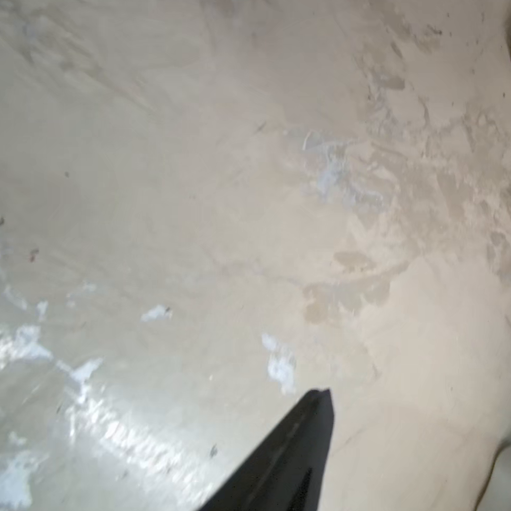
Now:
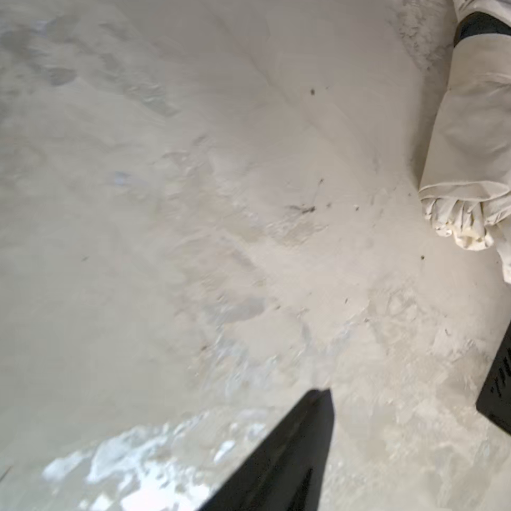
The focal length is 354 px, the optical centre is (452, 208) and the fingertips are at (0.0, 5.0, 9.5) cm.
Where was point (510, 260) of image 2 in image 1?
out of view
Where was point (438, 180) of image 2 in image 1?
out of view
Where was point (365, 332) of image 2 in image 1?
[461, 131]
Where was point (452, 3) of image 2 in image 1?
out of view
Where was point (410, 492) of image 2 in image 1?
[474, 251]
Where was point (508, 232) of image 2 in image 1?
out of view
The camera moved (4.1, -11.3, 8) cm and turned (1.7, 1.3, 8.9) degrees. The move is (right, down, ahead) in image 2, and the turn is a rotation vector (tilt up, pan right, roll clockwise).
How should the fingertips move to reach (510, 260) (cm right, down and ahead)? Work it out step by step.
Same point in image 1: out of view, so can't triangulate
Estimated depth ≈ 17.6 cm
Right of the camera ≈ 2.9 cm
Down from the camera ≈ 2.4 cm
Offset = (right, down, depth) − fingertips = (2.9, 2.4, 17.6) − (0.0, 5.0, 9.5) = (2.9, -2.6, 8.1) cm
Between the fingers? no
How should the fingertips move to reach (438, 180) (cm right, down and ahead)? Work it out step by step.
Same point in image 1: out of view, so can't triangulate
Estimated depth ≈ 18.7 cm
Right of the camera = (x − centre x) × depth ÷ focal length = (438 − 452) × 18.7 ÷ 354 = -0.7 cm
Down from the camera = (y − centre y) × depth ÷ focal length = (180 − 208) × 18.7 ÷ 354 = -1.5 cm
Offset = (right, down, depth) − fingertips = (-0.7, -1.5, 18.7) − (0.0, 5.0, 9.5) = (-0.7, -6.5, 9.2) cm
Between the fingers? no
